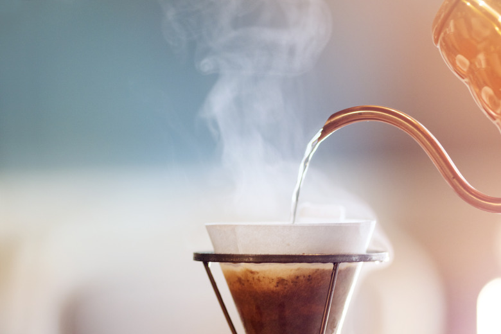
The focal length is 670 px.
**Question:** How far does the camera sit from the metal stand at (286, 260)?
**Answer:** About 0.391 m from the camera.

